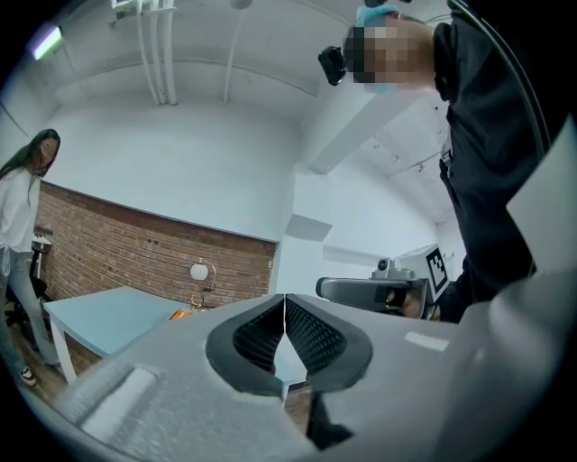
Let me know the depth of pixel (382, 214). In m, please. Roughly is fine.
1.98
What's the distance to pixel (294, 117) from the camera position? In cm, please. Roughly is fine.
166
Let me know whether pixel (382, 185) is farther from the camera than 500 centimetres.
no
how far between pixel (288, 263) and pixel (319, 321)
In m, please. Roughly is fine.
1.10
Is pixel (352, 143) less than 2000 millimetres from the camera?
yes
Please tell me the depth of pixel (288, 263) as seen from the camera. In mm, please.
1142
